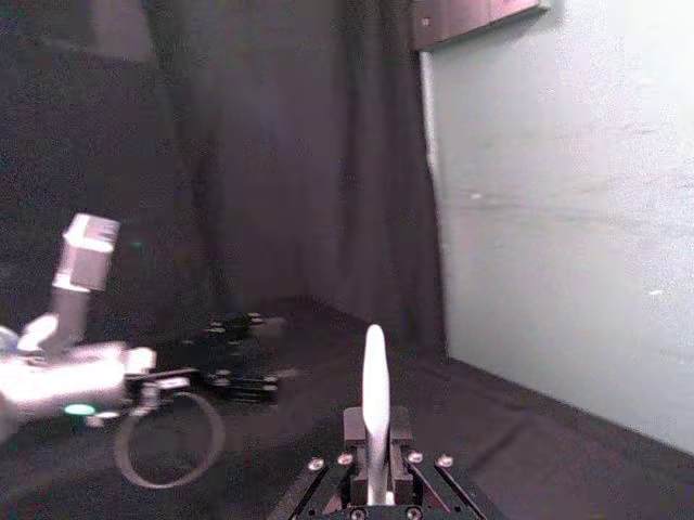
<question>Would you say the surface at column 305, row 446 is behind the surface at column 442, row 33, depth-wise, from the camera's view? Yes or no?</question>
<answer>no</answer>
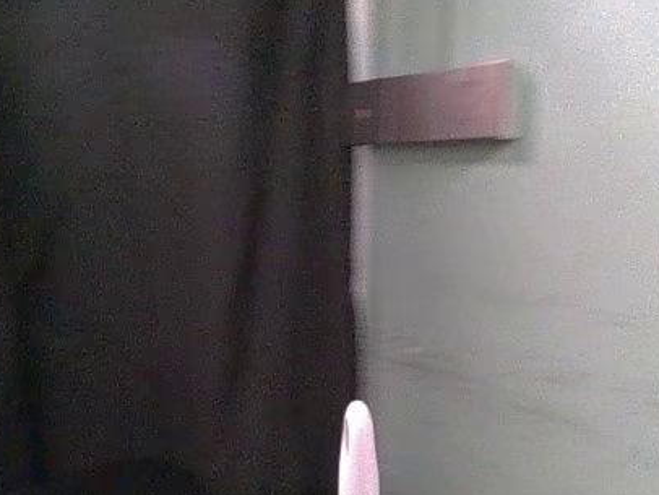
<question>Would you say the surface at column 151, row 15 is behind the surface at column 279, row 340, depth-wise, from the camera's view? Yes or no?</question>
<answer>no</answer>
